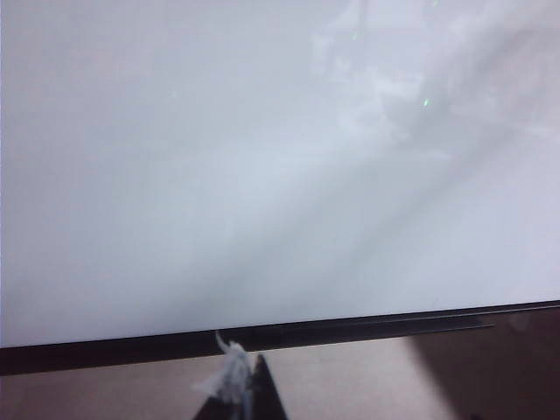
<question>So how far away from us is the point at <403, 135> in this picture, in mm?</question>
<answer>I'd estimate 419 millimetres.</answer>
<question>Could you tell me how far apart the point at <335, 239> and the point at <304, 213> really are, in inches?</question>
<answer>I'd say 2.0 inches.</answer>
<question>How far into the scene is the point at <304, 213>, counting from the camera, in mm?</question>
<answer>I'd say 439 millimetres.</answer>
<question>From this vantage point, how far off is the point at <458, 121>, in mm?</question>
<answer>Its depth is about 423 millimetres.</answer>
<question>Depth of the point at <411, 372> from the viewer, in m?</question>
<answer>About 1.346 metres from the camera.</answer>
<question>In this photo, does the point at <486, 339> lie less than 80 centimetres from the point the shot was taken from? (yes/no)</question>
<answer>No.</answer>
